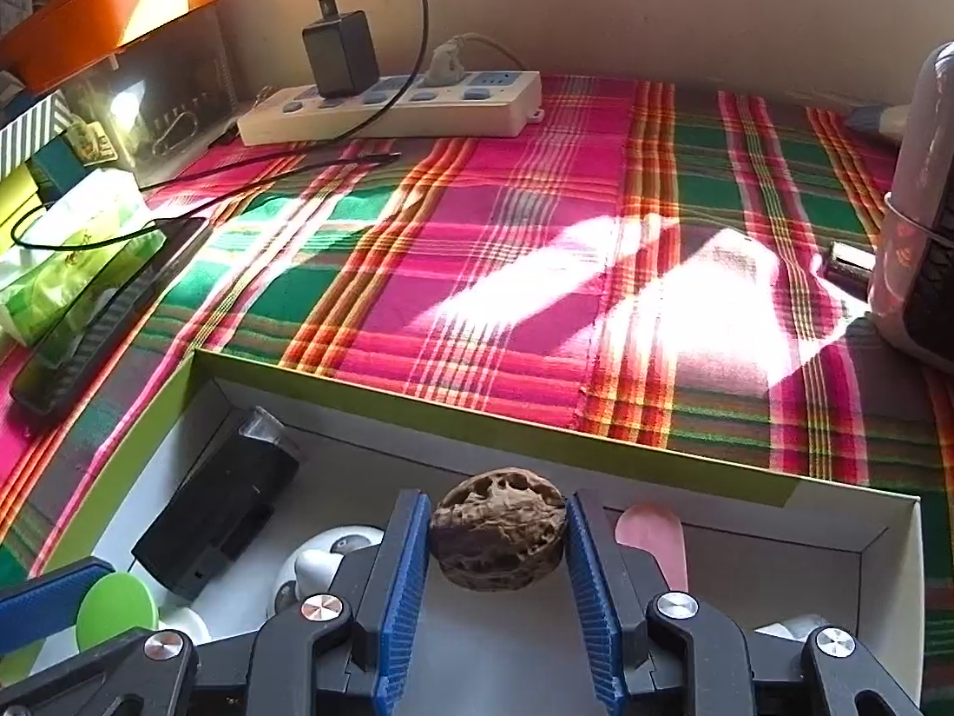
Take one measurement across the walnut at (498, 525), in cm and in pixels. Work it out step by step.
True size ≈ 2.8 cm
Opposite edges: (498, 468), (498, 591)
Size in the image = 591 - 468 = 123 px
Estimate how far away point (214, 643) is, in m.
0.071
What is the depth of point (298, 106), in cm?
37.6
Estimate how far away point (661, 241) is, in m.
0.239
